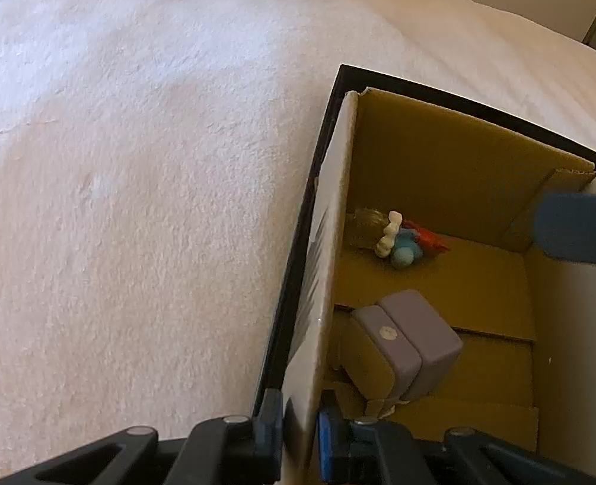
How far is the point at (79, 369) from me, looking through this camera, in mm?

Approximately 206mm

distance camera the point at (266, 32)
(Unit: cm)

Approximately 42.1cm

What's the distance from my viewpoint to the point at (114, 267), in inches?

Approximately 9.6in

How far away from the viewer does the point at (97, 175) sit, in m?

Approximately 0.281m

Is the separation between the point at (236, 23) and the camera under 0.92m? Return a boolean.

True

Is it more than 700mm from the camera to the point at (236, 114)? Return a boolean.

False

